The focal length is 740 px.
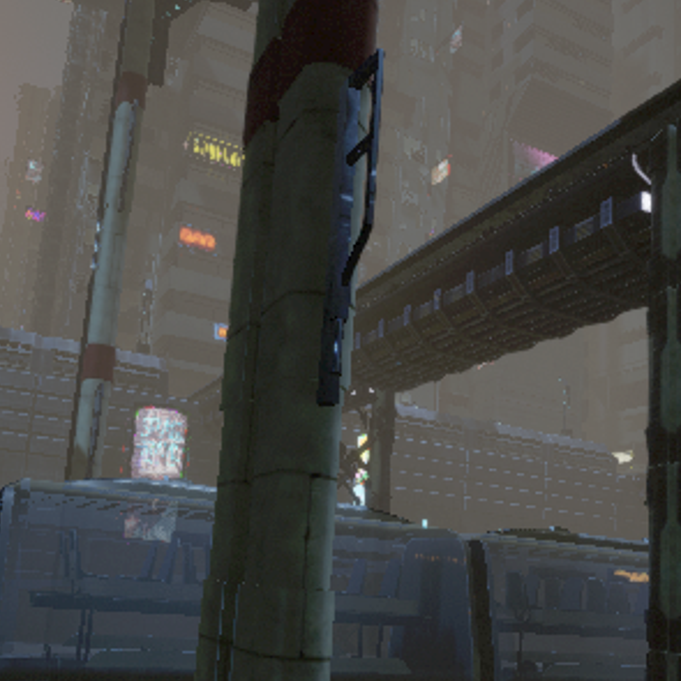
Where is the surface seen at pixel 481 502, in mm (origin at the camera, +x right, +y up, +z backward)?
(8180, -9668, -42957)

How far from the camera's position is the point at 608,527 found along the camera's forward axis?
47204 millimetres

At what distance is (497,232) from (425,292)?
306 cm

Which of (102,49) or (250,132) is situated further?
(102,49)

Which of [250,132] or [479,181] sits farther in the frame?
[479,181]

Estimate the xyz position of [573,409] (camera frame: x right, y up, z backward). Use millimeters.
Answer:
(19473, -6274, -63603)

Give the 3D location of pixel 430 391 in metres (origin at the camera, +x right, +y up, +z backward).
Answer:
(6.94, -4.36, -58.86)

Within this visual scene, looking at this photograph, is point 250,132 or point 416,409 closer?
point 250,132

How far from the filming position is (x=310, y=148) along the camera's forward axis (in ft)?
26.7

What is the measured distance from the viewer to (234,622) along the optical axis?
7201 mm

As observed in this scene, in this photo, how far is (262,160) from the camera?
30.5ft

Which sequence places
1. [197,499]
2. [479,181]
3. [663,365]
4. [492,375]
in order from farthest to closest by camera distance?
[479,181] → [492,375] → [663,365] → [197,499]

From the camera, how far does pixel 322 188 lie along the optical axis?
7975 millimetres

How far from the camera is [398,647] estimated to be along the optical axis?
14115 mm

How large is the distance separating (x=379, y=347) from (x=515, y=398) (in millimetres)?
41162

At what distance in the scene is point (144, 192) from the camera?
51.5 metres

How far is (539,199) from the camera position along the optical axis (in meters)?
16.8

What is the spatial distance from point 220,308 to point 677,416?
39.2 m

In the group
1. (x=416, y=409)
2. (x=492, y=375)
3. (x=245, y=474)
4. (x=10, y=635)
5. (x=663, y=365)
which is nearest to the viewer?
(x=245, y=474)

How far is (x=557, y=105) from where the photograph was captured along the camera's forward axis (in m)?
67.6

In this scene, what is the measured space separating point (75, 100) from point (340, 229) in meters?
48.8

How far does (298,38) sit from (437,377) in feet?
51.9

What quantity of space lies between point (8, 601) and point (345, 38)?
1172 inches
